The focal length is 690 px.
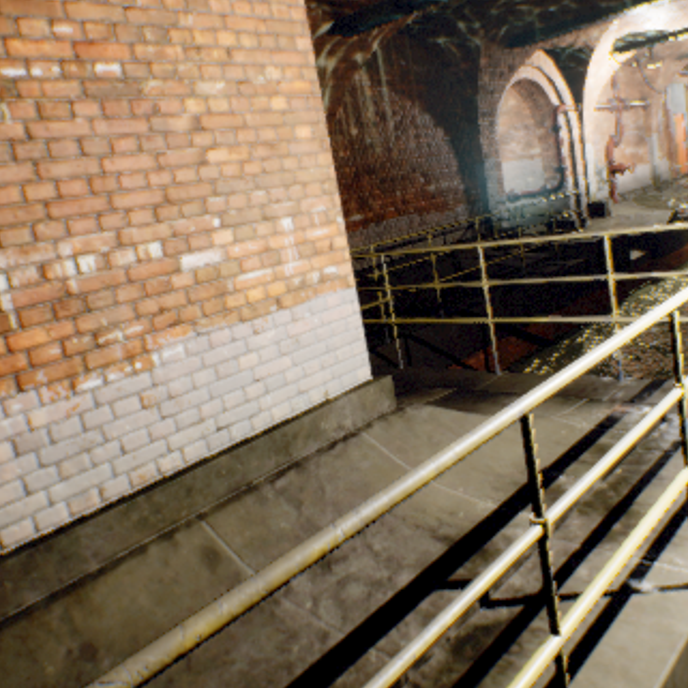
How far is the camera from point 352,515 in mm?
1444

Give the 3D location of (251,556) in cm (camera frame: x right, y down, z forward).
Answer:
(-45, 105, 352)

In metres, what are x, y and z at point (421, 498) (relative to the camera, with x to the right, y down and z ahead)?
(0.46, 0.89, 4.03)

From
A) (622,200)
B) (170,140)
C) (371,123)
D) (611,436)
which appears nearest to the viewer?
(170,140)

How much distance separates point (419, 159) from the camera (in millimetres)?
13046

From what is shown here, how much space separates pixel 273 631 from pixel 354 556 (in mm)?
614

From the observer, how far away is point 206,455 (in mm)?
3883

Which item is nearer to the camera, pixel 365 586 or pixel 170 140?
pixel 365 586

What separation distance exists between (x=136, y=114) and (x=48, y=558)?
85.5 inches

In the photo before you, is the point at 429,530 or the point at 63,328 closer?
the point at 63,328

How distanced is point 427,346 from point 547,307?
139 inches

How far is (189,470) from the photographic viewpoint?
12.2 feet

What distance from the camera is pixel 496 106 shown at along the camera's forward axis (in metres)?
14.3

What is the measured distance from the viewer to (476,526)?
146 inches

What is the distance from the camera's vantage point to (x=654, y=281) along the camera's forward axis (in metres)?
15.8

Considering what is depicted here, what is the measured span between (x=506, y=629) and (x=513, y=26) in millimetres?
12096

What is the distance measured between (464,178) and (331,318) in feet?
34.3

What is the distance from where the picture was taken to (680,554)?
3310mm

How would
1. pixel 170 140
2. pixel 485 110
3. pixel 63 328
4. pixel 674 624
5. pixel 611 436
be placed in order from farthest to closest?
pixel 485 110 → pixel 611 436 → pixel 170 140 → pixel 63 328 → pixel 674 624

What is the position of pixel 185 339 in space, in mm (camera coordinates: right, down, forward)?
(-844, -33, 3766)

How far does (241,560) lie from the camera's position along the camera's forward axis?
137 inches

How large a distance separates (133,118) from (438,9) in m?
9.29

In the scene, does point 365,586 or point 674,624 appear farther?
point 365,586
